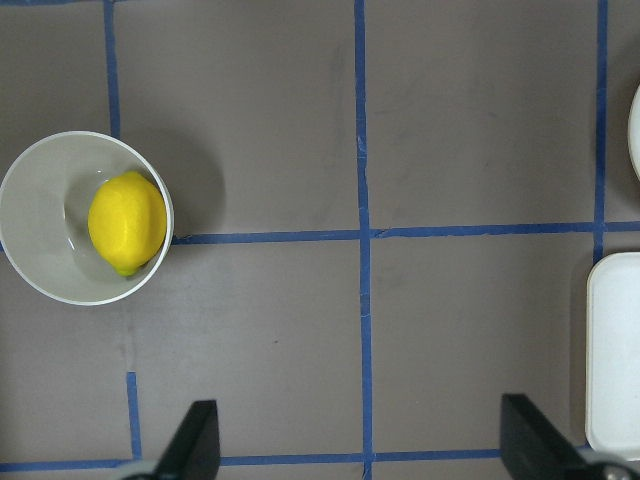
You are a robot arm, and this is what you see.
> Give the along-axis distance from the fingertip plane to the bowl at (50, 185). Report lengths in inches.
11.2
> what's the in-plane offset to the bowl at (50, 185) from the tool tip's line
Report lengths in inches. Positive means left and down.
[+10.5, -3.1]
